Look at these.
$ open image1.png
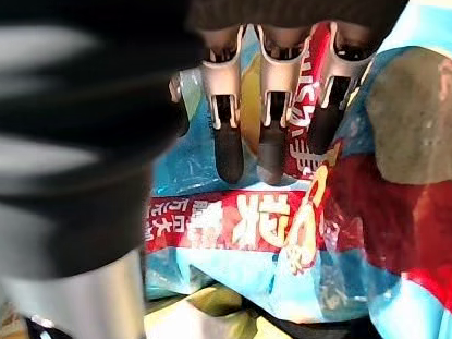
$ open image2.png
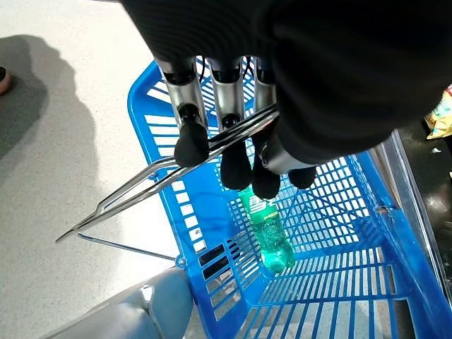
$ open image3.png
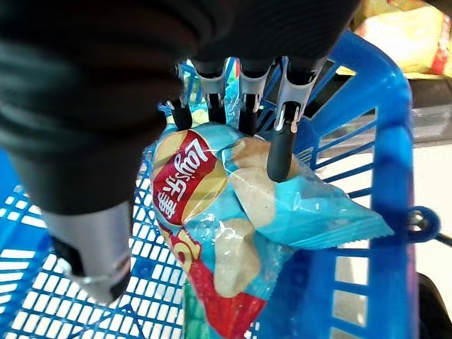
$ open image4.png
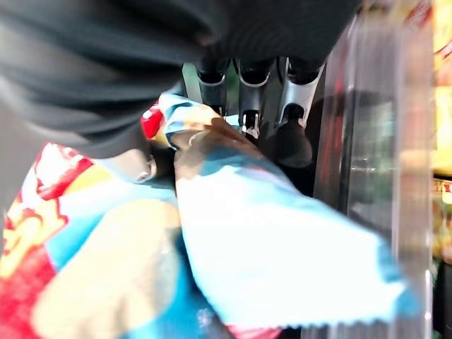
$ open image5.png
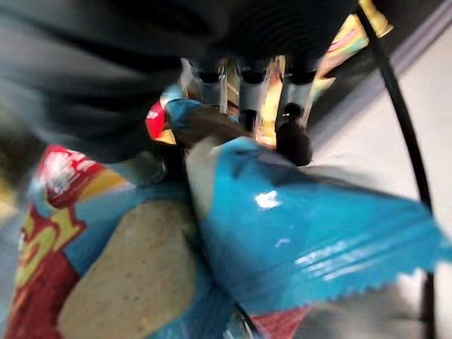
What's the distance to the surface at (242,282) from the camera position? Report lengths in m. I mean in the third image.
0.117
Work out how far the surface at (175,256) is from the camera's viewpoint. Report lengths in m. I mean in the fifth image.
0.070
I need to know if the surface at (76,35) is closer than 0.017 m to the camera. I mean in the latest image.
No.
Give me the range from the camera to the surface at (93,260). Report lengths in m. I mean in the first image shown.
0.062
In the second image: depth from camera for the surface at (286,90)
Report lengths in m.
0.062
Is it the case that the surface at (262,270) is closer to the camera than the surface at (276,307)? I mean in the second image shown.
No.
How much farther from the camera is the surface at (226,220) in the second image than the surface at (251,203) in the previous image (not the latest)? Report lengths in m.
0.334
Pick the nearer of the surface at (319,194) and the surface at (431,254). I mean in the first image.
surface at (431,254)
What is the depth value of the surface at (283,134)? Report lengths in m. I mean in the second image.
0.079
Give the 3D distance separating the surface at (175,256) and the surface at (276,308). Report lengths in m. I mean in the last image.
0.034
